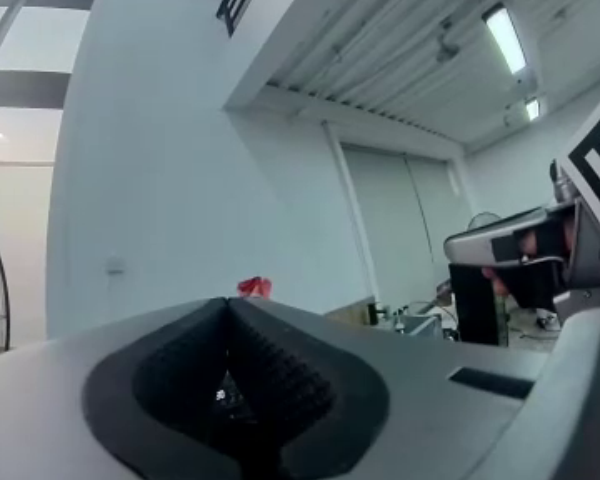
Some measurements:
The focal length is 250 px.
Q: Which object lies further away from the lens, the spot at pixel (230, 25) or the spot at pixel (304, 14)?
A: The spot at pixel (230, 25).
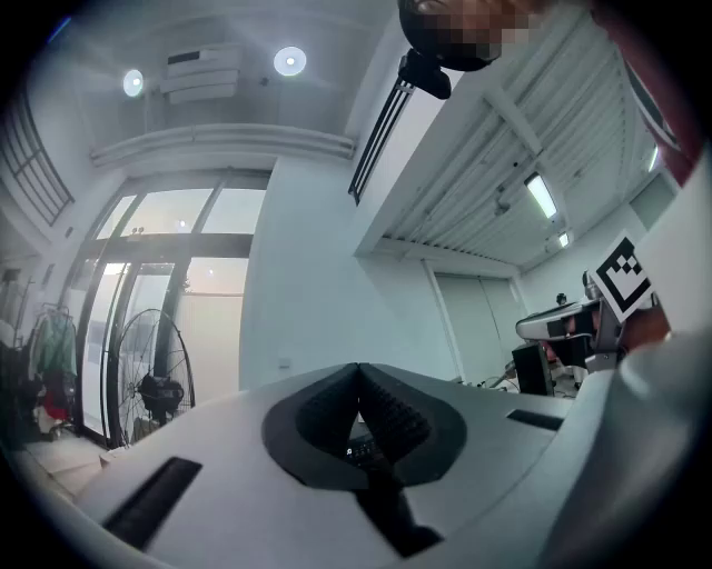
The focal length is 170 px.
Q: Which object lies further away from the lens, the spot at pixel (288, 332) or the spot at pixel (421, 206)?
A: The spot at pixel (421, 206).
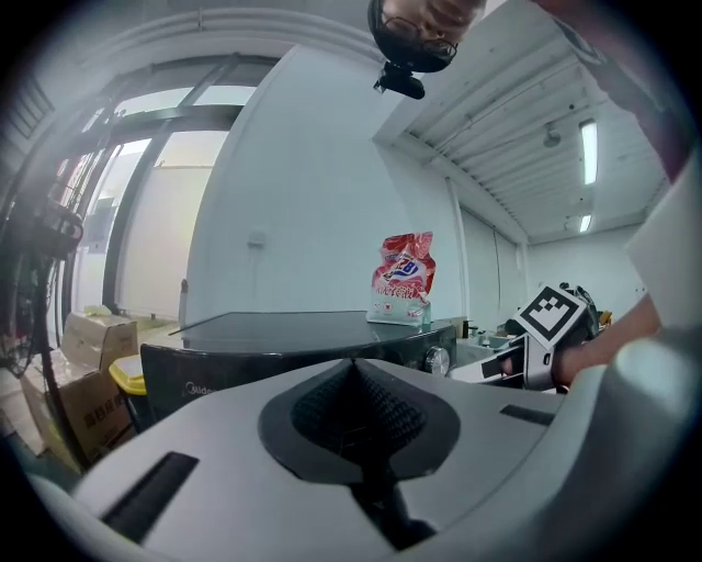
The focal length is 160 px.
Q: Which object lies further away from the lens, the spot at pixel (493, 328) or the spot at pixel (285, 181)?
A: The spot at pixel (493, 328).
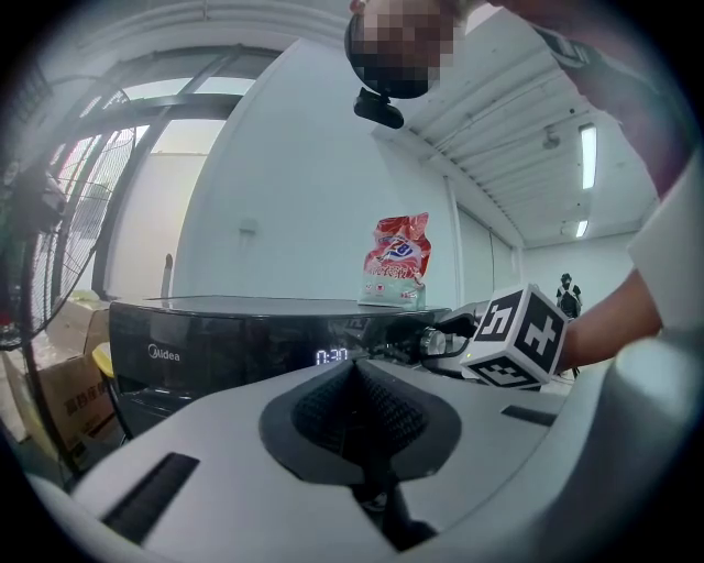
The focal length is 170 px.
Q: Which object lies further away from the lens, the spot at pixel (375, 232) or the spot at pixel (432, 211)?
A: The spot at pixel (432, 211).
